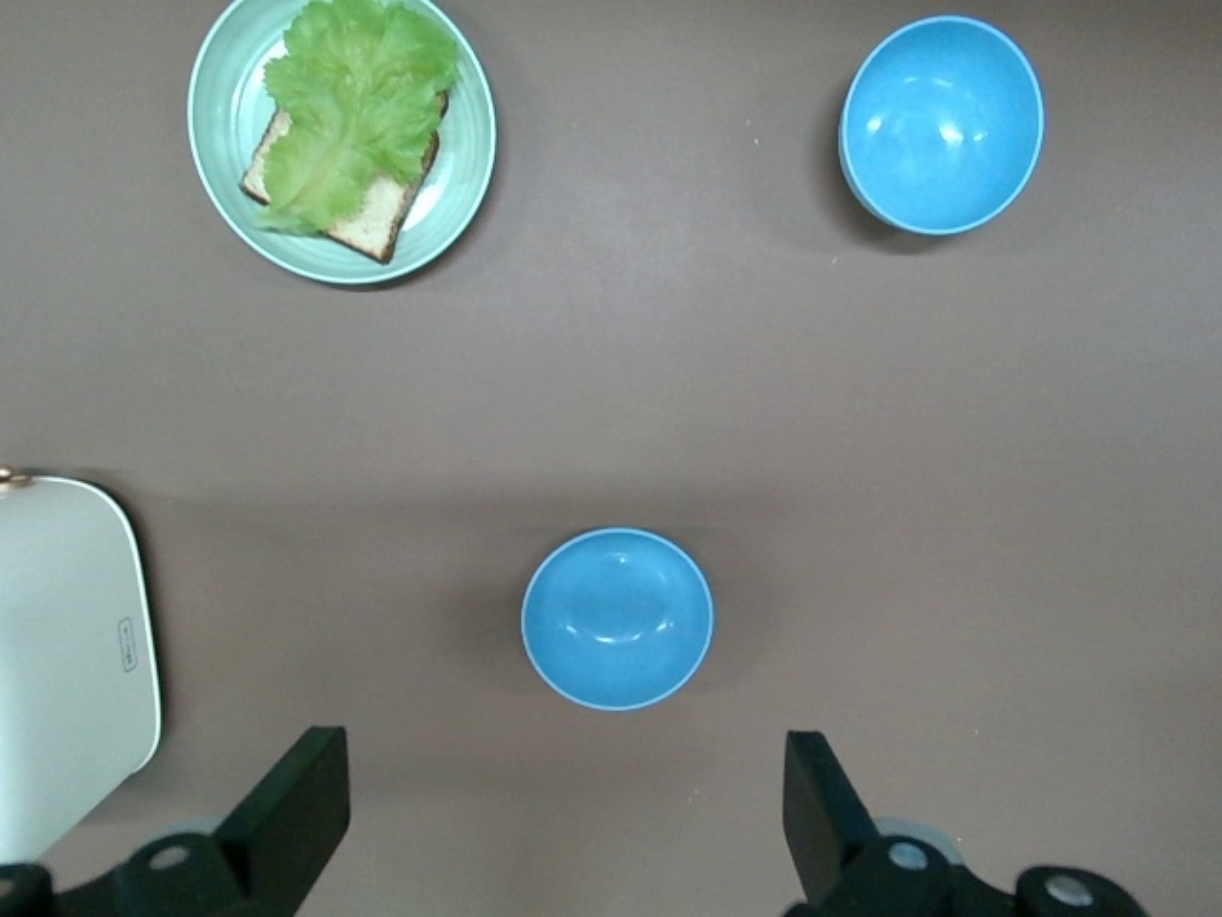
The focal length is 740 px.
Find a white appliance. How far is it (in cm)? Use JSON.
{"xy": [79, 663], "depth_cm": 46.3}
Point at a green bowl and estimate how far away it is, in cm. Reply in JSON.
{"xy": [231, 106], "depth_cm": 48.9}
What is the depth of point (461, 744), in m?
0.582
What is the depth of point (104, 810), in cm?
57.8
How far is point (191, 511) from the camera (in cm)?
54.2
